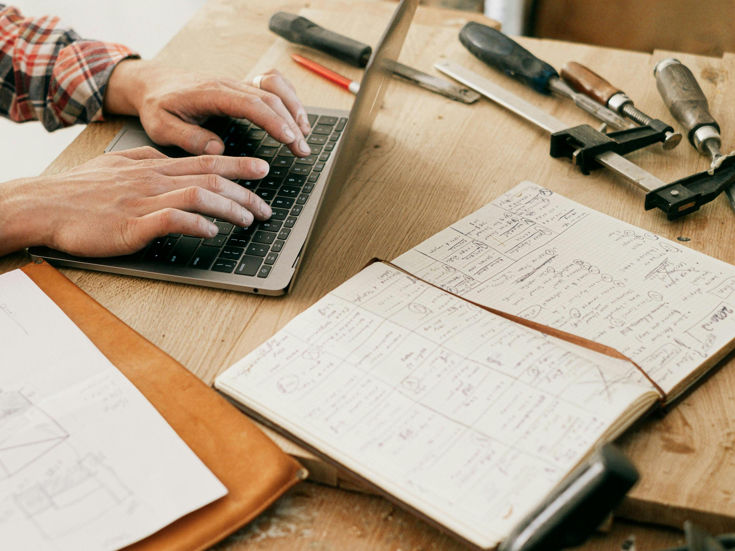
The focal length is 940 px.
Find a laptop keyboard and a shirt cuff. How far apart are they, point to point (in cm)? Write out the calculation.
Laptop keyboard: at (270, 188), depth ≈ 71.0 cm
Shirt cuff: at (84, 80), depth ≈ 82.2 cm
Offset across the image ≈ 19.6 cm
Depth offset = 82.2 − 71.0 = 11.2 cm
Straight-line distance = √(offset across the image² + depth offset²) = √(19.6² + 11.2²) = 22.6 cm
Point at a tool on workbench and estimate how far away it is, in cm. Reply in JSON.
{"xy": [357, 54], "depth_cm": 87.6}
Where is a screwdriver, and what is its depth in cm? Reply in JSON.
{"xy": [529, 68], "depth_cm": 82.4}
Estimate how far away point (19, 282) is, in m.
0.640
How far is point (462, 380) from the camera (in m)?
0.555
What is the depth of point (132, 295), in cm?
64.3
